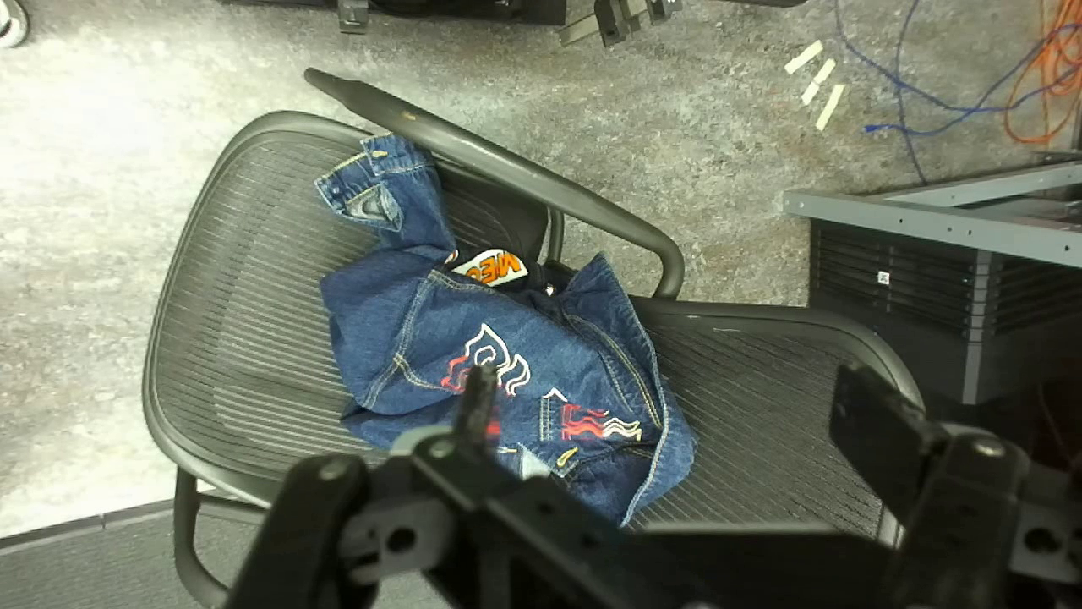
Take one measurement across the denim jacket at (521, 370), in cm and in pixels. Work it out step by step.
True size ~ 43.1 cm
Edges: (346, 267), (689, 469)
Size in pixels = sqrt((689 - 346)**2 + (469 - 267)**2) = 398 px
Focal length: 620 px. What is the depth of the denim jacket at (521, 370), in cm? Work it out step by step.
Depth = focal length * true size / size in pixels = 620 * 43.1 / 398 = 67.1 cm
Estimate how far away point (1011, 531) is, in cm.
8.7
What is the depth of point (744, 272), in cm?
150.8
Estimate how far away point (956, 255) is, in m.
1.170
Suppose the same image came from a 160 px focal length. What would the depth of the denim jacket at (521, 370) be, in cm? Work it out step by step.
Depth = focal length * true size / size in pixels = 160 * 43.1 / 398 = 17.3 cm
